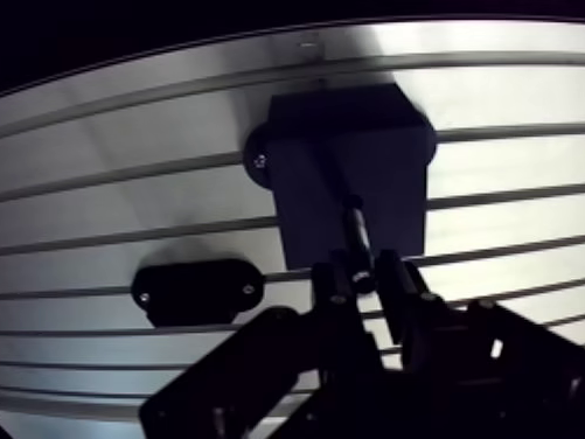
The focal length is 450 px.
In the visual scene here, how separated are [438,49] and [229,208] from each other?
0.549ft

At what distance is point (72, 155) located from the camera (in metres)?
0.273

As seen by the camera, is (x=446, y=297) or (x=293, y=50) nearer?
(x=293, y=50)

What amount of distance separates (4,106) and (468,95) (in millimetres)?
303

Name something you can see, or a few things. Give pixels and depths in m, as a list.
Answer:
- slotted table (562, 164): 0.276 m
- dark block (346, 152): 0.199 m
- low black holder (196, 292): 0.321 m

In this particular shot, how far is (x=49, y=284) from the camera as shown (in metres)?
0.339

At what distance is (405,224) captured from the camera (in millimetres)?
221

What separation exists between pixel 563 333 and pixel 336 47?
350mm

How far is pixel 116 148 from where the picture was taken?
27.2cm

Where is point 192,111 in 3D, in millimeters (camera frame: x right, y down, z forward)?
(-60, -65, 259)

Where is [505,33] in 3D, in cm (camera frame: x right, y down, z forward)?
(12.7, -11.1, 22.9)

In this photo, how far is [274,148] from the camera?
19.8 centimetres

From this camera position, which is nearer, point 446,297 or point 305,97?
point 305,97

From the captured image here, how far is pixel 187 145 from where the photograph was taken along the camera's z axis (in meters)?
0.271

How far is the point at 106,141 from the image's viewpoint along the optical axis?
0.269 m

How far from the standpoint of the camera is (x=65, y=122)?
26.0cm

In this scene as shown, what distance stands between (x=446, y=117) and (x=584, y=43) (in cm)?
11.1

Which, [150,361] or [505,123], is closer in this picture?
[505,123]
